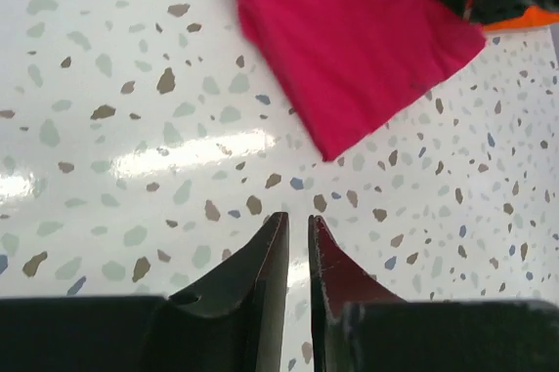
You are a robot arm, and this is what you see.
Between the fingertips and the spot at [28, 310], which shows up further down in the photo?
the spot at [28, 310]
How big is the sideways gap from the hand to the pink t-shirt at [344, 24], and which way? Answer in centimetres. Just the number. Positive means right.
+3.5
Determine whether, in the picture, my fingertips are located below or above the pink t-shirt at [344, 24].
below
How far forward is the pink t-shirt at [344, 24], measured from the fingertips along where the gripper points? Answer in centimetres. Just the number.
26.6
